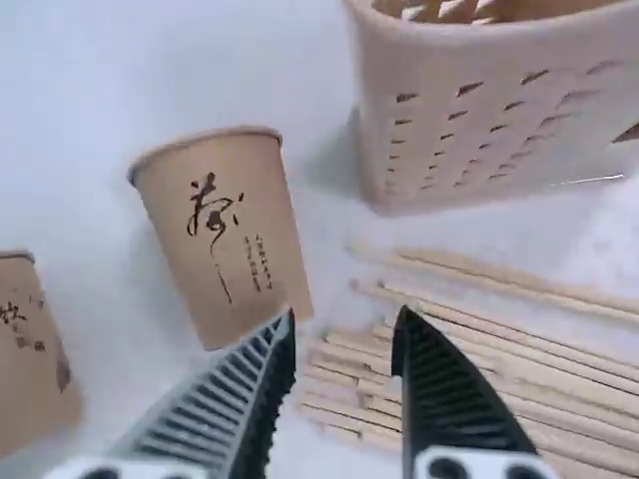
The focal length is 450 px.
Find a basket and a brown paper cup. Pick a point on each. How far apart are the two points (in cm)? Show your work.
Basket: at (500, 99), depth ≈ 12.3 cm
Brown paper cup: at (214, 192), depth ≈ 17.8 cm
Gap across the image ≈ 9.2 cm
Depth gap = 17.8 − 12.3 = 5.5 cm
Straight-line distance = √(gap across the image² + depth gap²) = √(9.2² + 5.5²) = 10.7 cm
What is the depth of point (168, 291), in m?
0.249
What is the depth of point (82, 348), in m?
0.250
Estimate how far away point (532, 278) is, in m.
0.226
